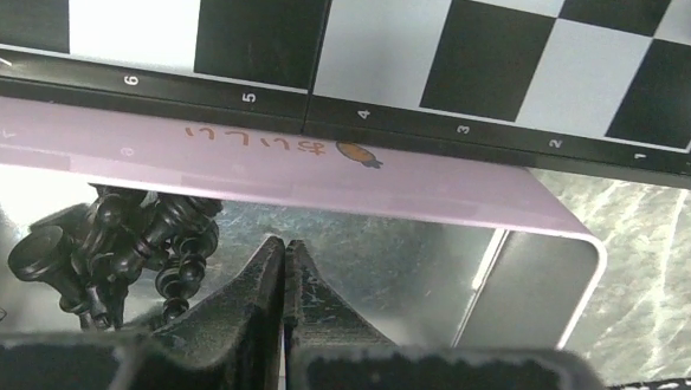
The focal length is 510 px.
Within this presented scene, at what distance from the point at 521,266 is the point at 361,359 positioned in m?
0.167

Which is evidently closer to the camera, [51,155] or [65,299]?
[51,155]

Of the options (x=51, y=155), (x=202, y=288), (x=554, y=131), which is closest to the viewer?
(x=51, y=155)

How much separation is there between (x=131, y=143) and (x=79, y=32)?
0.101 ft

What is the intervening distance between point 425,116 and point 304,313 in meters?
0.084

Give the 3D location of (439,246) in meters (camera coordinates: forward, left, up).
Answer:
(0.198, -0.035, -0.019)

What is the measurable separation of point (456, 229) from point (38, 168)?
0.460 ft

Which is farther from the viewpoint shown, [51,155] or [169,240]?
[169,240]

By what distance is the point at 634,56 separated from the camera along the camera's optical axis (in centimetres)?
15.5

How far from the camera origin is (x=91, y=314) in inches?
6.42

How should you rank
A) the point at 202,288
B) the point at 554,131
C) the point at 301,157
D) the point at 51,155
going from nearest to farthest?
the point at 51,155, the point at 301,157, the point at 554,131, the point at 202,288

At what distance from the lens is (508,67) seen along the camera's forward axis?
15.0 cm

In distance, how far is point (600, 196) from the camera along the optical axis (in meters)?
0.201

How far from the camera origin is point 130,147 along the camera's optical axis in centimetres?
12.8

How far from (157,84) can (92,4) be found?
25 millimetres

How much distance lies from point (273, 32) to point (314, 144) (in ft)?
0.110

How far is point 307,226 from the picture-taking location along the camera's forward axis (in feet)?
0.598

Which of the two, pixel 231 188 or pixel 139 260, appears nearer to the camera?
pixel 231 188

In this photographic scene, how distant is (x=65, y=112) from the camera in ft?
0.438

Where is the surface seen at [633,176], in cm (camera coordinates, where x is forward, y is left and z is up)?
(17.9, -9.7, 0.6)

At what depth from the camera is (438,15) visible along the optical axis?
138 mm

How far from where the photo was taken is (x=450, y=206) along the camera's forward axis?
0.451ft

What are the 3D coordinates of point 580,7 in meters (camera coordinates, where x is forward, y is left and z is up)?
(0.144, -0.065, 0.052)
